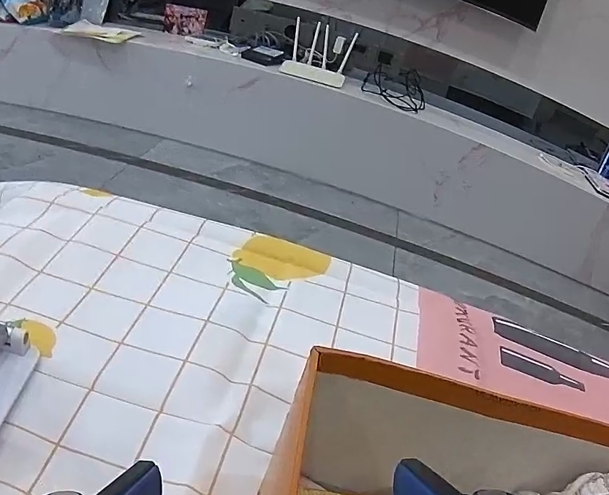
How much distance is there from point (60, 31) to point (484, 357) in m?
1.692

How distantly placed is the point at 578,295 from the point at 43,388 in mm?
1642

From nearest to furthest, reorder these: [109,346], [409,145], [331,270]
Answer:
[109,346], [331,270], [409,145]

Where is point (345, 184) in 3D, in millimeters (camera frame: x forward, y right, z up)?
(1680, 126, 196)

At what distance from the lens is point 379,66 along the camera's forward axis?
1740 millimetres

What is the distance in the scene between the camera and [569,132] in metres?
1.713

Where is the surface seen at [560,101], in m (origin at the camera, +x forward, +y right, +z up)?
(1.666, 0.859, 0.523)

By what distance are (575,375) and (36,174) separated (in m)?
1.373

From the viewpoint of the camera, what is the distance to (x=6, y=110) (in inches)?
66.94

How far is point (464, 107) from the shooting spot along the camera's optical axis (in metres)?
1.756

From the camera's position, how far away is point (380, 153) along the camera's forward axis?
161.7 cm

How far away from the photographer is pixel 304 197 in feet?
5.186

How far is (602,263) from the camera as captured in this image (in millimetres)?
1611

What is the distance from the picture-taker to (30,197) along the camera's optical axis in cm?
50.1

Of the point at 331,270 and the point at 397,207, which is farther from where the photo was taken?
the point at 397,207

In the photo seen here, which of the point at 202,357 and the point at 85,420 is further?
the point at 202,357

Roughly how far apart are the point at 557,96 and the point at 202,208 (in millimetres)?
1215

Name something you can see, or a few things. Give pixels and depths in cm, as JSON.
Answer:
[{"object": "orange-rimmed cardboard box", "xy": [475, 397], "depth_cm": 25.4}, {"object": "pink flat box", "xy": [531, 349], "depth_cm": 49.3}]
